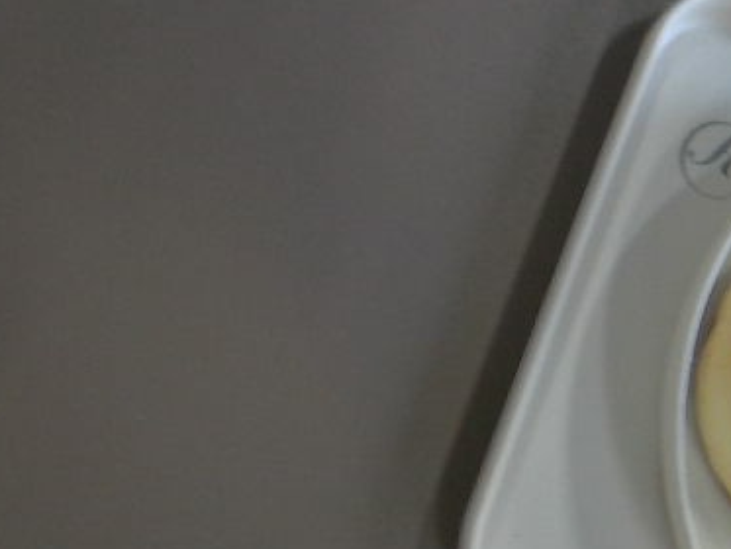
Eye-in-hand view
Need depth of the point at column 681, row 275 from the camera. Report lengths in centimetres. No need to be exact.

29 cm, roughly.

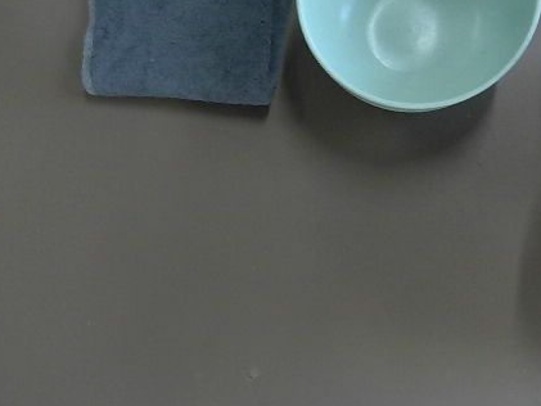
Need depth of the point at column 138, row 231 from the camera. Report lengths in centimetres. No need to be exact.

39 cm, roughly.

